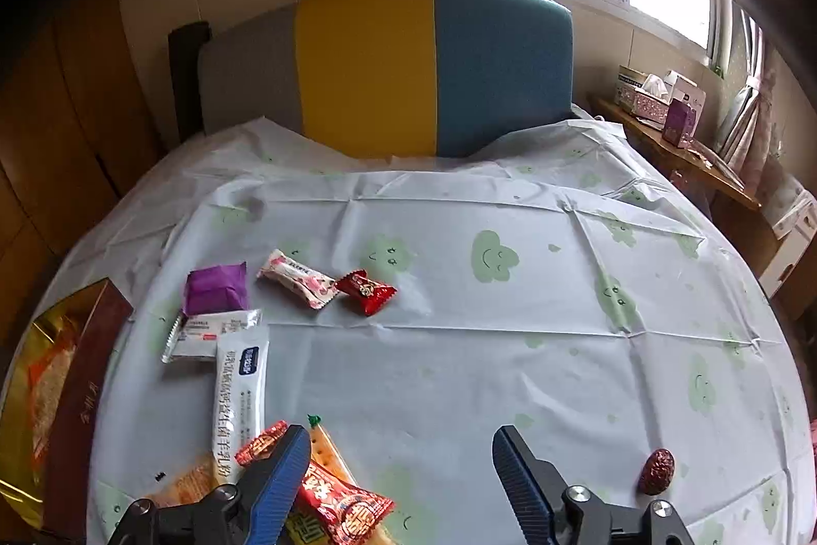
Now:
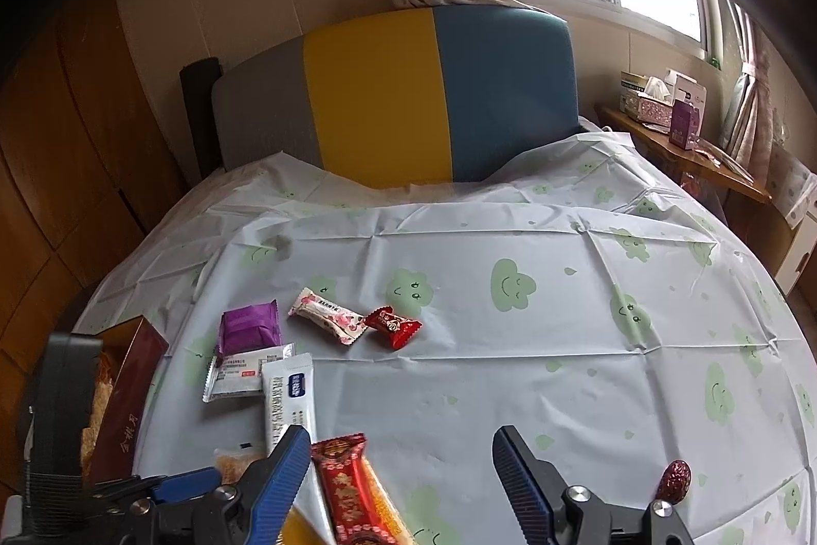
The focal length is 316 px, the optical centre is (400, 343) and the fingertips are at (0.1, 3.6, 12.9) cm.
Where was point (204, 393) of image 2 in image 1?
[164, 353]
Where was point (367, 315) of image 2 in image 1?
[339, 279]
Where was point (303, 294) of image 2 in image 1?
[273, 256]
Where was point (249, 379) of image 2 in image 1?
[210, 343]
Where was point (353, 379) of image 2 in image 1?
[321, 346]
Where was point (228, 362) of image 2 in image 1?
[191, 322]
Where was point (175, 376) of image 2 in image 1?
[137, 341]
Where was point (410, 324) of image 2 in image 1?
[384, 290]
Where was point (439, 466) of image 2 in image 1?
[413, 444]
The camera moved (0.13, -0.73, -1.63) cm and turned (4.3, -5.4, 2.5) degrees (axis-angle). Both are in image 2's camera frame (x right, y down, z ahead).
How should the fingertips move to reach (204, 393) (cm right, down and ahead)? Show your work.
Match in image 1: (164, 353)
Lens distortion: too large to triangulate
Estimated depth: about 23.5 cm
Right of the camera: about -17.1 cm
Down from the camera: about 4.4 cm
Offset = (right, down, depth) - fingertips = (-17.1, 4.4, 23.5) - (0.1, 3.6, 12.9) = (-17.2, 0.8, 10.6) cm
Is that point where the fingertips would close? no
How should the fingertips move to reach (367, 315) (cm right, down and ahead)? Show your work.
Match in image 1: (339, 279)
Lens distortion: small
Without the rotation = (339, 279) rotated by (-4.3, 5.4, -2.5) degrees = (368, 306)
Disparity in y = 306 - 315 = -9 px, too small to triangulate
Estimated depth: about 26.9 cm
Right of the camera = (x - centre x) * depth / focal length = (367 - 400) * 26.9 / 316 = -2.8 cm
Down from the camera = (y - centre y) * depth / focal length = (315 - 343) * 26.9 / 316 = -2.4 cm
Offset = (right, down, depth) - fingertips = (-2.8, -2.4, 26.9) - (0.1, 3.6, 12.9) = (-2.9, -6.0, 14.0) cm
Is that point where the fingertips would close? no
